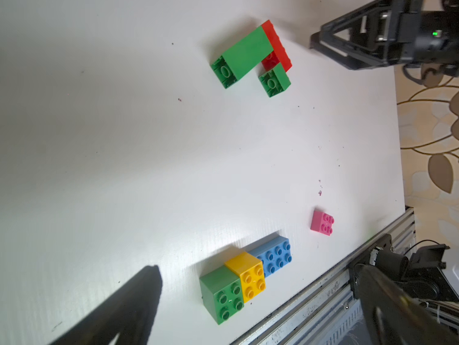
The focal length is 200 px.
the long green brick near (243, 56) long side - 7.9 cm.
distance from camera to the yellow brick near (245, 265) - 23.3 cm.
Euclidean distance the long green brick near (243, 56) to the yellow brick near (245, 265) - 22.5 cm.
